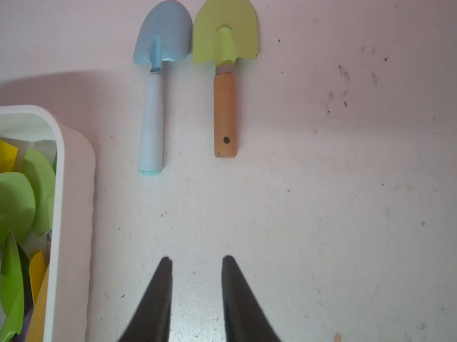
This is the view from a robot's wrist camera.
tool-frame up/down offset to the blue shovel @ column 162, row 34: 0.077 m up
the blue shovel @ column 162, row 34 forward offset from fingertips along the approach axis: 0.221 m
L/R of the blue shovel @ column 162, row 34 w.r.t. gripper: left
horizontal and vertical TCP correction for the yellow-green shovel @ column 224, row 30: 0.027 m to the right / 0.081 m up
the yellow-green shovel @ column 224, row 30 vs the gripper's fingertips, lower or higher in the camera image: higher
